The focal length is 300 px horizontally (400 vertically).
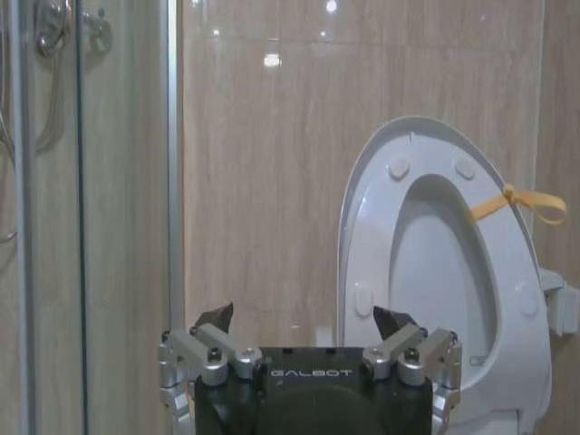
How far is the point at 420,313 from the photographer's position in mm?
576

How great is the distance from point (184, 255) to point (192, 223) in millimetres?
73

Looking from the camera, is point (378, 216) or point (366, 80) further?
point (366, 80)

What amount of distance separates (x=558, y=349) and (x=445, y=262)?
0.502 metres

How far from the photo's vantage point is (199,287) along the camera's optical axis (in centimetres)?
84.6

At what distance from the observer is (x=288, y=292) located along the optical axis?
853 mm

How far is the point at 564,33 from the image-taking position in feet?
2.585

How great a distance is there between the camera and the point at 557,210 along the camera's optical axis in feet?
1.696

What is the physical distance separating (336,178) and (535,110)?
0.594 metres

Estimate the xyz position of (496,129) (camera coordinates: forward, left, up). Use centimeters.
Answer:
(84.2, -58.0, 20.3)

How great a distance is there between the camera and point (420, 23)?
2.730ft

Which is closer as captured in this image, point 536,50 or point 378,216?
point 378,216

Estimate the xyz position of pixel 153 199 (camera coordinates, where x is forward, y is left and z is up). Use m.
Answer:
(0.777, 0.375, 0.046)

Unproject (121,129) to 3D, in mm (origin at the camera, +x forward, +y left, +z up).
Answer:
(771, 457, 186)

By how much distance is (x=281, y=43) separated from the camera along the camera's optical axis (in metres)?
0.832

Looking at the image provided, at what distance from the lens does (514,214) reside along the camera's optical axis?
1.735 ft

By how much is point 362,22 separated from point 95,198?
0.807m

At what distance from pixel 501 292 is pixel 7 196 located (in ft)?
3.923

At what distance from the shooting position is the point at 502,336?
1.628ft

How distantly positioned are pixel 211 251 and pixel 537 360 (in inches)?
29.37

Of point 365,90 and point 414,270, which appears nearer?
point 414,270
